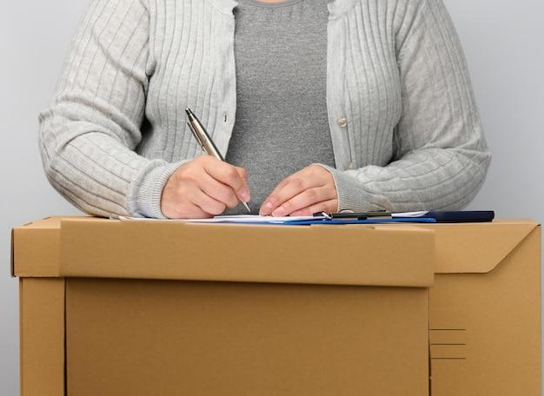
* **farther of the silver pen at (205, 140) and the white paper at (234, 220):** silver pen
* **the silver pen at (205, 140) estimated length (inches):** 6.1
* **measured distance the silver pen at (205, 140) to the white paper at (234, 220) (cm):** 32.0
